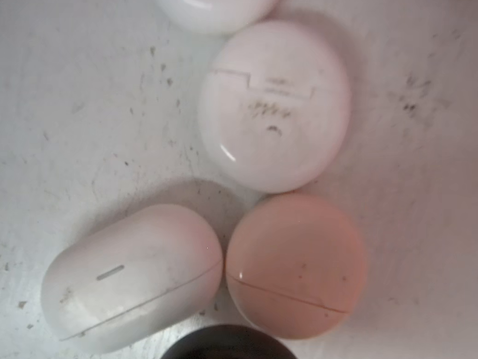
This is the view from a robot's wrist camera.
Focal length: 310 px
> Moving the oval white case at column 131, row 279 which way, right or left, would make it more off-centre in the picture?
left
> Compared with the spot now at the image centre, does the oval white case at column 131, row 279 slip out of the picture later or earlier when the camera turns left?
later
